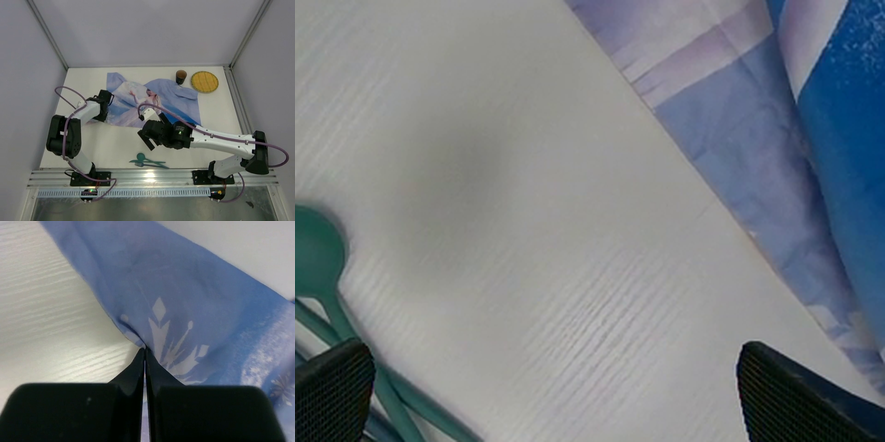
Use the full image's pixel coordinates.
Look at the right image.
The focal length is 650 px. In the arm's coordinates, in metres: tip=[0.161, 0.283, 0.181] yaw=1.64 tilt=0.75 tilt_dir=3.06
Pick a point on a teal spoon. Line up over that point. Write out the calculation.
Teal spoon: at (295, 250)
Spot straight below the gripper: (509, 267)
Error right in the image ≈ -0.095 m
Error up in the image ≈ 0.010 m
Image right, in the arm's axes = (cos(yaw), sin(yaw)) = (cos(1.64), sin(1.64)) = (-0.069, 0.998)
Image up, in the arm's axes = (-sin(yaw), cos(yaw)) = (-0.998, -0.069)
Move = error right × image right + error up × image up = -0.095 × (-0.069, 0.998) + 0.010 × (-0.998, -0.069) = (-0.003, -0.096) m
New position = tip + move = (0.161, 0.283) + (-0.003, -0.096) = (0.158, 0.187) m
Distance to move = √((-0.003)² + (-0.096)²) = 0.096 m
Lined up before moving (within 0.02 m)? 0.096 ≥ 0.02, so no
